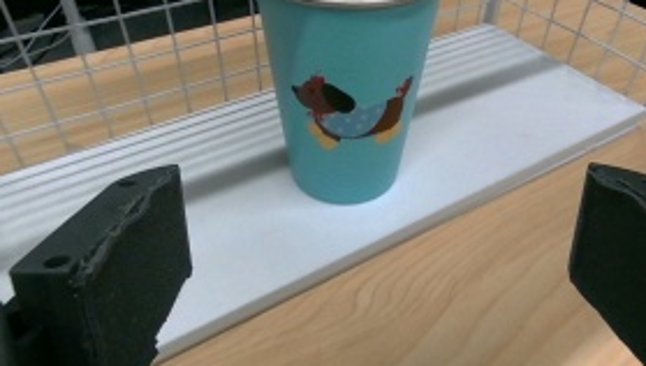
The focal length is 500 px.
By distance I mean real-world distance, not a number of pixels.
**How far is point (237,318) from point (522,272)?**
14.7 centimetres or so.

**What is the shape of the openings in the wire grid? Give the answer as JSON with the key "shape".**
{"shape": "rectangular"}

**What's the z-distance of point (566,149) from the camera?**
Close to 32.0 centimetres.

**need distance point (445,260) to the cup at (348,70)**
11.4 centimetres

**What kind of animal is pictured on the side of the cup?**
a brown dog

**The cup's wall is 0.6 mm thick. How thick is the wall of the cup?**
The cup's wall is 0.6 mm thick.

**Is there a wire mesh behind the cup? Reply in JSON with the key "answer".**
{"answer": "yes"}

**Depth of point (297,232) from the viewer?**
About 26.4 centimetres.

